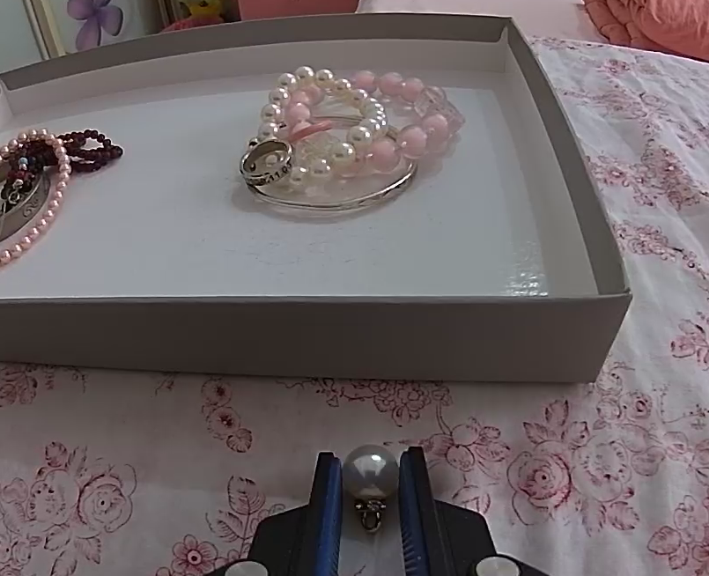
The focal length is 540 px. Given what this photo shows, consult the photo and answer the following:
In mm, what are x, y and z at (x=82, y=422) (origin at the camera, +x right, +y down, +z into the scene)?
(-80, 38, 141)

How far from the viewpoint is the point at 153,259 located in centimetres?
18.6

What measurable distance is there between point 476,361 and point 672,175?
146 mm

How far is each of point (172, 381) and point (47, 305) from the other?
4.3 centimetres

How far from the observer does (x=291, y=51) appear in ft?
0.904

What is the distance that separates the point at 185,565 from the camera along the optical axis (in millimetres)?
111

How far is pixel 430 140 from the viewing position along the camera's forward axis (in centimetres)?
20.4

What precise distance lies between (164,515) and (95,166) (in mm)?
178

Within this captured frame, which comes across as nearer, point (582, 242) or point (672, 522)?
point (672, 522)

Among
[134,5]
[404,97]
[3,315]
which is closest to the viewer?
[3,315]

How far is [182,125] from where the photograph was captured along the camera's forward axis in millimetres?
254

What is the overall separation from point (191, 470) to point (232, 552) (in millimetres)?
25

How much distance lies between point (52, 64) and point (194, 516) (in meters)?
0.303

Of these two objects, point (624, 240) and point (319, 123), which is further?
point (319, 123)

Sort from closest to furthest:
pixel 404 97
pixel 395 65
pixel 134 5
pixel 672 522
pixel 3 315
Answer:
pixel 672 522 → pixel 3 315 → pixel 404 97 → pixel 395 65 → pixel 134 5

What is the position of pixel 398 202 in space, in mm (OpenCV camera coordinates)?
(16, -31, 196)

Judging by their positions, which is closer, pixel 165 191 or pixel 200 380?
pixel 200 380

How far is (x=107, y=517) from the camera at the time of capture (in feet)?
0.395

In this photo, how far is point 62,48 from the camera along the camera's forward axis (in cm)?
138.8

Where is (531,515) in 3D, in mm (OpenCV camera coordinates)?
(41, 53, 114)

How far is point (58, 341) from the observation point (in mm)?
141

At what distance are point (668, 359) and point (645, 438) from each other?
1.17 inches

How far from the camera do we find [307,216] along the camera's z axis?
0.194 m
